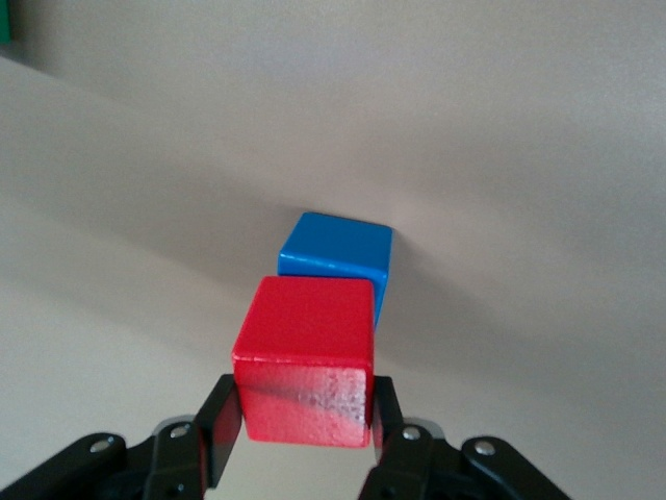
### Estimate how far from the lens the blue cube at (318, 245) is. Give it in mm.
Around 185 mm

